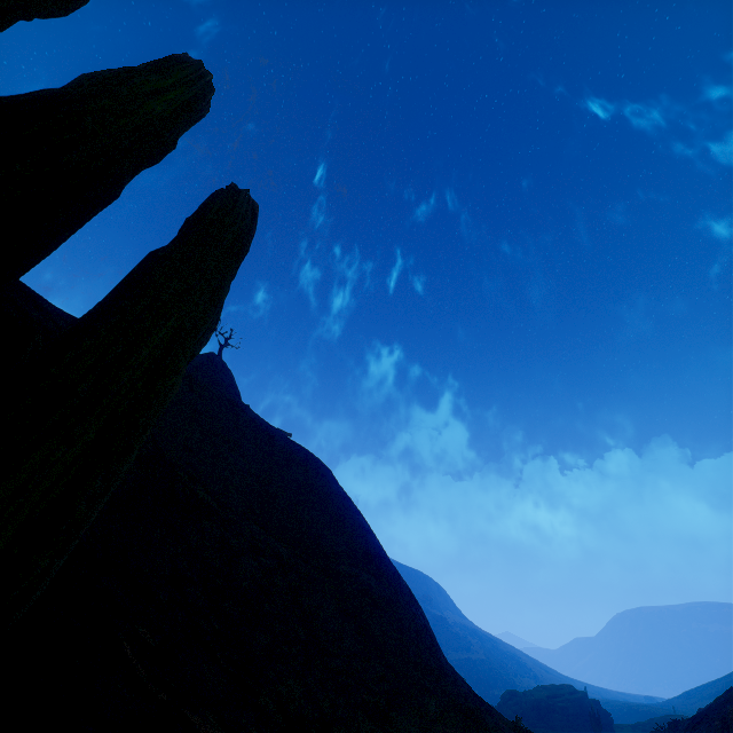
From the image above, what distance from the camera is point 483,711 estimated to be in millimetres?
12273

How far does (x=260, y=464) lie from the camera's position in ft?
59.8

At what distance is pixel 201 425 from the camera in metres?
14.8

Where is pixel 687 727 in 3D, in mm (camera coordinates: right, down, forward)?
(17038, 19164, 19438)

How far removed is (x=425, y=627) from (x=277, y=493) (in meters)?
8.76

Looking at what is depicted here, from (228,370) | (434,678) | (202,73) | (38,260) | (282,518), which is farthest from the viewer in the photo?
(228,370)

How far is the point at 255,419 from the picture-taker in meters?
19.8

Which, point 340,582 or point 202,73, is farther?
point 340,582

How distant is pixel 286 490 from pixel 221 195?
59.9 ft

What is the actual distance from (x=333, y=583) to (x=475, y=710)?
562cm

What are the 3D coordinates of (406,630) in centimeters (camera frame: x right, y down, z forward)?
(154, 1029, 1428)

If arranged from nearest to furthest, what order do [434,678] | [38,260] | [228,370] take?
[38,260]
[434,678]
[228,370]

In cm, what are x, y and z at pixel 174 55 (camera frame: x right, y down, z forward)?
(-111, -179, 211)

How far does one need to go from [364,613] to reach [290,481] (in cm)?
741

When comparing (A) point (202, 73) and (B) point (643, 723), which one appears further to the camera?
(B) point (643, 723)

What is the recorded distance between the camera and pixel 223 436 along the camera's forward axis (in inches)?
632

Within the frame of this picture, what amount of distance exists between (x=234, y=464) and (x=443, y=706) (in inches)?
441

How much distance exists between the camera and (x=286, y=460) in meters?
20.0

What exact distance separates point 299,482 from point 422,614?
8.28 metres

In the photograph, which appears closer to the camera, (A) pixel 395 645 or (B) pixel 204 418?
(A) pixel 395 645

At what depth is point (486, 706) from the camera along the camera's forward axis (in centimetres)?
1317

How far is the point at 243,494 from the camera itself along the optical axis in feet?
50.9

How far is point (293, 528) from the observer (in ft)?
54.6
